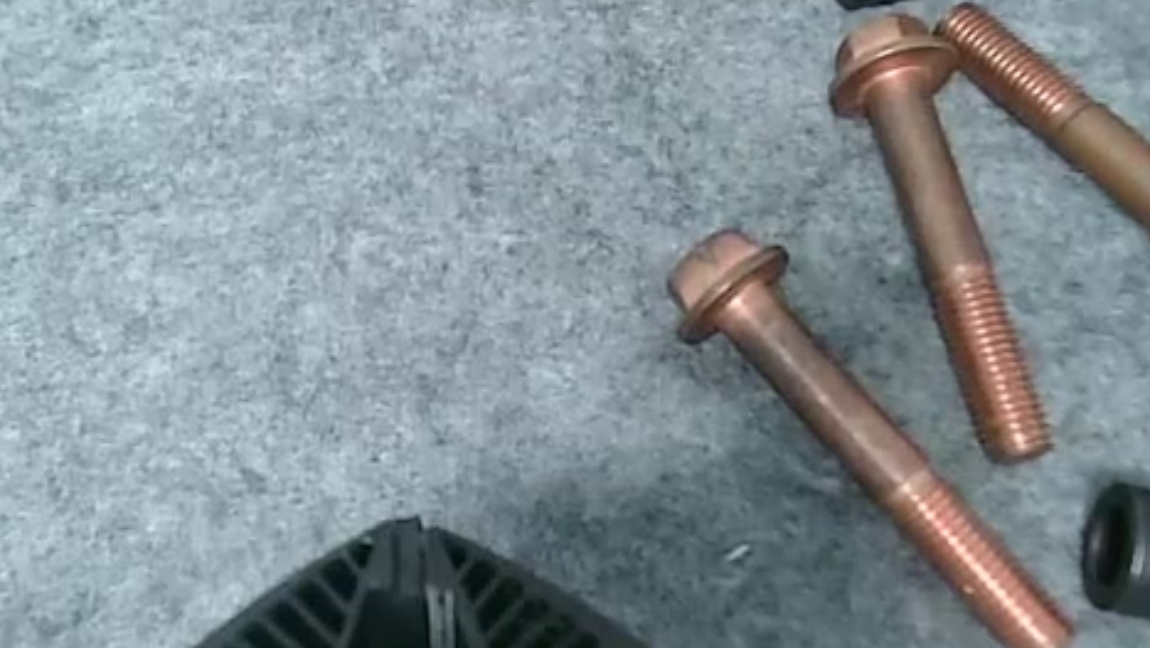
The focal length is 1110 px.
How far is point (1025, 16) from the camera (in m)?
0.20
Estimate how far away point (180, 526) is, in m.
0.17
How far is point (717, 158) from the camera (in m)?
0.19
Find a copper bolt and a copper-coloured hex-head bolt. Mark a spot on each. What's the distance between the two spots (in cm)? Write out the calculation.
Copper bolt: pixel (892, 65), depth ≈ 18.3 cm
Copper-coloured hex-head bolt: pixel (727, 277), depth ≈ 16.6 cm
Gap in the image plane ≈ 4.7 cm
Depth gap = 18.3 - 16.6 = 1.7 cm
Total distance = sqrt(gap in the image plane^2 + depth gap^2) = sqrt(4.7^2 + 1.7^2) = 5.0 cm
